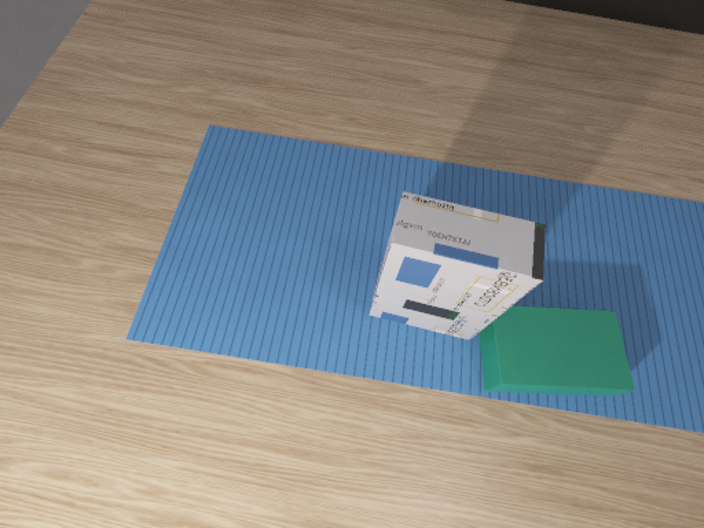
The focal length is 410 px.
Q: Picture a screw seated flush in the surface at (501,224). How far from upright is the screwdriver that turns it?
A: 0°.
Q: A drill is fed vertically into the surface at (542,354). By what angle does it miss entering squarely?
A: 0°.
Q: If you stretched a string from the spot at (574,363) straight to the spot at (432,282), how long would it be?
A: 17.6 centimetres.
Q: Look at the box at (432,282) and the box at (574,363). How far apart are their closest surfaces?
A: 0.6 centimetres.
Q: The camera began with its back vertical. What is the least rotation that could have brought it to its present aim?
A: 65°.
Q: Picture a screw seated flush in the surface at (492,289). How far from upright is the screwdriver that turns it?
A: 90°.
